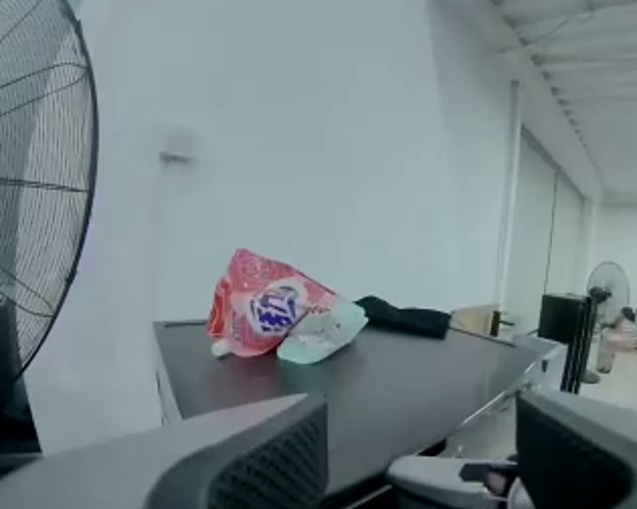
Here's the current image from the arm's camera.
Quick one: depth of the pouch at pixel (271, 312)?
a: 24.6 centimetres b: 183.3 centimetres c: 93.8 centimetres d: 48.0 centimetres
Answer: d
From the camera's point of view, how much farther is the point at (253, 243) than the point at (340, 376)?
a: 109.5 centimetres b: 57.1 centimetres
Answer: b
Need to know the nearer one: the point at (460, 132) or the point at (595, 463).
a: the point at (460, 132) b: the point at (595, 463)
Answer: b
